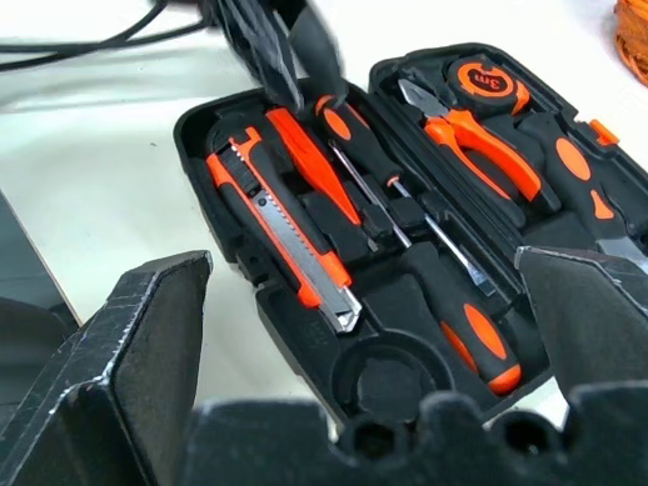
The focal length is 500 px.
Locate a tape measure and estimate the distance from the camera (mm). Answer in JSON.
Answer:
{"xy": [484, 79], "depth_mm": 378}

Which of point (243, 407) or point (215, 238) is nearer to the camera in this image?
point (243, 407)

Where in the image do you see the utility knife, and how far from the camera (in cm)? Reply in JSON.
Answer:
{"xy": [285, 233], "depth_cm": 28.2}

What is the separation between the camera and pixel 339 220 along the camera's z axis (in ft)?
0.968

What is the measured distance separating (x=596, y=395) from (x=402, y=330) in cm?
19.7

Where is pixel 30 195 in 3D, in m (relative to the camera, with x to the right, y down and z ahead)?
(-0.182, -0.029, 0.306)

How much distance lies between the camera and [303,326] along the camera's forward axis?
0.256 metres

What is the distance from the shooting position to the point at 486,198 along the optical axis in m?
0.313

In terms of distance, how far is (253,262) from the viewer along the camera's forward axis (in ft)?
0.916

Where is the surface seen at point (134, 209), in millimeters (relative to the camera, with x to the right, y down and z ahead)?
(-118, -21, 310)

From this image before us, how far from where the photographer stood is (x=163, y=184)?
325 mm

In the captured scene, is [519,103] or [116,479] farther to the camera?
[519,103]

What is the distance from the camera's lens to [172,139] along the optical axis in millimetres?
351

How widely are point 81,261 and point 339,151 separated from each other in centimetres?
17.2

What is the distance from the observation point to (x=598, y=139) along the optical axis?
0.363 meters

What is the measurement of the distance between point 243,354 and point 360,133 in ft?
0.545

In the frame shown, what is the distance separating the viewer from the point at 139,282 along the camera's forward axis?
78 millimetres

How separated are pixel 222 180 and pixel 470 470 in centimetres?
27.4

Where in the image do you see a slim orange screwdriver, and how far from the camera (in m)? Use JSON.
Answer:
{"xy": [303, 158], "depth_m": 0.319}

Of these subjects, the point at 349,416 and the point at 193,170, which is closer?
the point at 349,416
